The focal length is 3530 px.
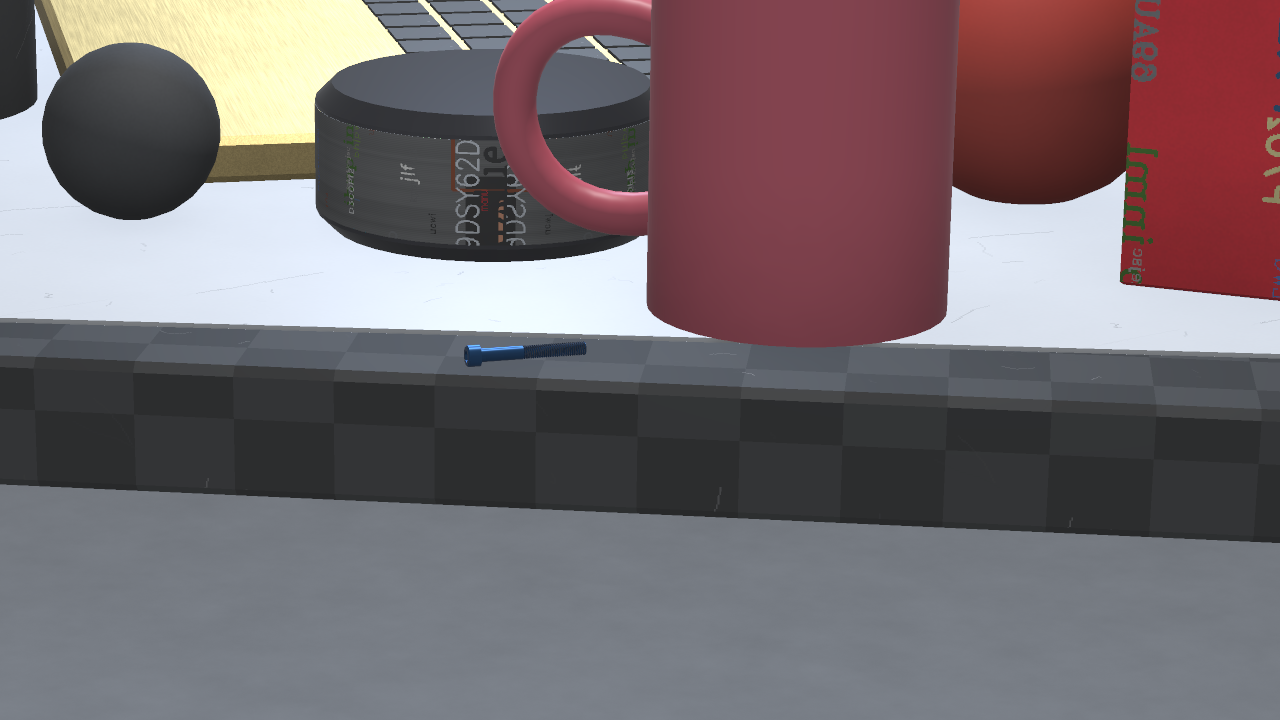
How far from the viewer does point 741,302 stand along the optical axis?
761mm

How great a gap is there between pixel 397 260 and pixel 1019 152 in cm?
15.4

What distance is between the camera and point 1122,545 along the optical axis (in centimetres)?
273.8

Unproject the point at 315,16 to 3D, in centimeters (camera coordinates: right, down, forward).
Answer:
(-9.6, -10.2, 104.6)

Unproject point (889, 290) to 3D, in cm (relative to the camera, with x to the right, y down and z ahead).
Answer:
(5.4, -1.5, 76.3)

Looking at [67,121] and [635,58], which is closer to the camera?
[67,121]

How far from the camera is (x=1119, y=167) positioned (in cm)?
87.1

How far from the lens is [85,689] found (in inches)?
95.26

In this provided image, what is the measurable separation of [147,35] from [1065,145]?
0.968 ft

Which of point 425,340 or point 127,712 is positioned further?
point 127,712

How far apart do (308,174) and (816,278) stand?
0.190 m

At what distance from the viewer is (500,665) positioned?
2475mm

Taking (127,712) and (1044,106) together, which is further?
(127,712)

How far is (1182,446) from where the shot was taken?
728 millimetres

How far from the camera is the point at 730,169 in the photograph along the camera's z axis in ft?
2.473

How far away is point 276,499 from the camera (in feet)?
9.227

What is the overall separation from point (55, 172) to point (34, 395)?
11.2cm

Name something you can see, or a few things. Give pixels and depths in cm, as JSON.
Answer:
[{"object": "ball", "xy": [131, 131], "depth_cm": 83.3}, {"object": "can", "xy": [449, 160], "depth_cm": 81.5}]
